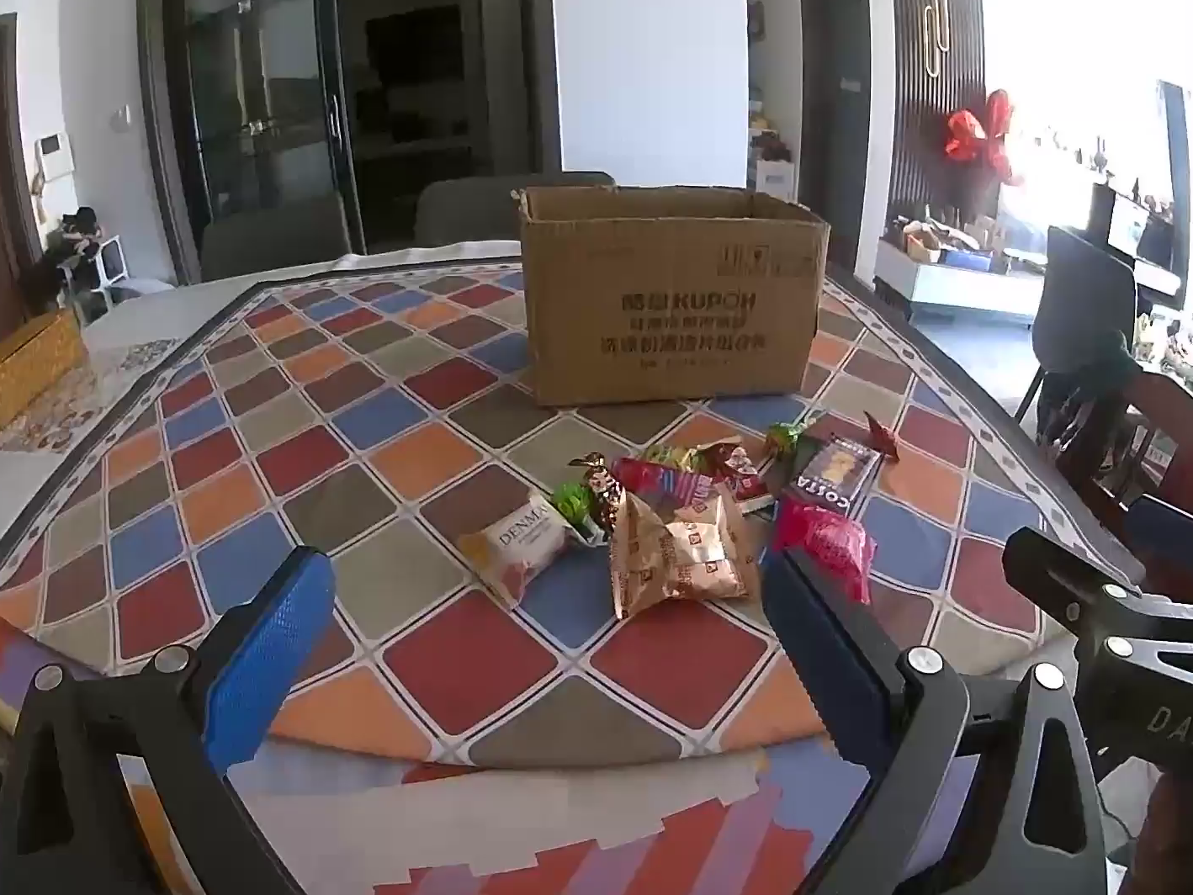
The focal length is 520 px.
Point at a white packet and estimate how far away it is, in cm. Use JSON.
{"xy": [516, 548], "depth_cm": 26.4}
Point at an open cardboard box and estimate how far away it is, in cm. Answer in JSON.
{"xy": [672, 304], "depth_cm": 35.8}
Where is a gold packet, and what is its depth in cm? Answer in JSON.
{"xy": [681, 548], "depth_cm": 24.0}
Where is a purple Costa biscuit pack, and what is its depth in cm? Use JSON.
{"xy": [836, 476], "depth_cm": 29.4}
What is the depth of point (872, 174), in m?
2.181
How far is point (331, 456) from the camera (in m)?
0.376
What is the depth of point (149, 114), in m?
1.294
